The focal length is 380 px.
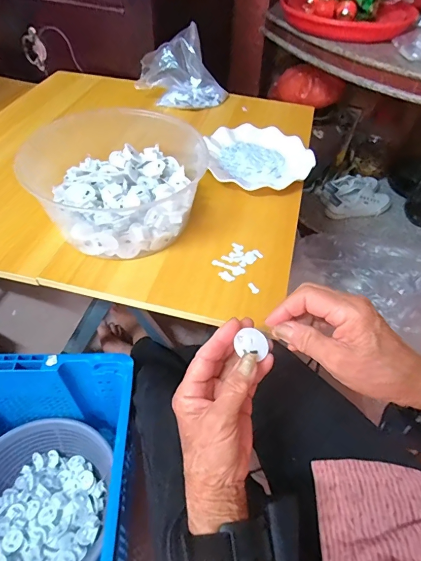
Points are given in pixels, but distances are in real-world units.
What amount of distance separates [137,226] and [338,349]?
0.284 m

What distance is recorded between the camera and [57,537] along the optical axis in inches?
27.52

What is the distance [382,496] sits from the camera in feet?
1.357

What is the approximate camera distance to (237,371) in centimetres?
33.4

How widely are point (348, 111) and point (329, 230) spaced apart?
0.486 meters

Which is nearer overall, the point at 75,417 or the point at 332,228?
the point at 75,417

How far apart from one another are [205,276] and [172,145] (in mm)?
246

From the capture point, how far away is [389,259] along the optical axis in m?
0.933

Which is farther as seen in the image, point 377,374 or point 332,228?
point 332,228

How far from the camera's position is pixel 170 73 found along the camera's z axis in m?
0.754

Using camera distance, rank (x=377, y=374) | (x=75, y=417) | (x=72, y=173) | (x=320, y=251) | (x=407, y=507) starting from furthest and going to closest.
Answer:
(x=320, y=251)
(x=75, y=417)
(x=72, y=173)
(x=407, y=507)
(x=377, y=374)

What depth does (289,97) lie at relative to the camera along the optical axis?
118.6 cm

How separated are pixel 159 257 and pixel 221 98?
1.573 ft

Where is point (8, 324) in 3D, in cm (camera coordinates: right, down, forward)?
(-56.5, 12.4, 105.4)

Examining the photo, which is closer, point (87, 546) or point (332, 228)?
point (87, 546)

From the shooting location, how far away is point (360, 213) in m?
1.310

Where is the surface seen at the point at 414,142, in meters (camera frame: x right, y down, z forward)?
(0.725, -0.492, 1.337)

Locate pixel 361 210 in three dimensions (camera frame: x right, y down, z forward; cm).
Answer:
(52.8, -24.6, 131.4)

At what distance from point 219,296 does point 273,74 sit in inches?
46.99

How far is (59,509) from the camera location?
72.2 cm

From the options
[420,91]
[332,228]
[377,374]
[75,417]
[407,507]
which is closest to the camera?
[377,374]

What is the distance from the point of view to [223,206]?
555 mm

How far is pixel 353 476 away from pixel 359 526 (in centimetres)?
5.0
